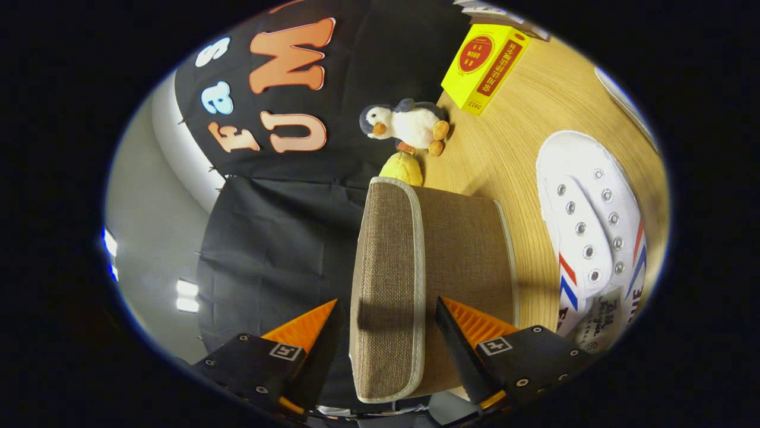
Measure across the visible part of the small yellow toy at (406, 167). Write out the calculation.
Physical span ≈ 10.0 cm
Edge pixels: (386, 162), (421, 172)
Span in pixels = √((421 − 386)² + (172 − 162)²) = 36 px
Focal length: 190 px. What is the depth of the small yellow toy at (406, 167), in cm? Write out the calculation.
Distance from the camera = focal length × physical span ÷ span in pixels = 190 × 10.0 ÷ 36 = 52.8 cm
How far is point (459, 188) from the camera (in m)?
0.34
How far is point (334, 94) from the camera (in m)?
0.52
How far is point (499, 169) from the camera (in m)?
0.24
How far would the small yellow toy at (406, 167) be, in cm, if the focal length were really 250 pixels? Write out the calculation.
Distance from the camera = focal length × physical span ÷ span in pixels = 250 × 10.0 ÷ 36 = 69.4 cm
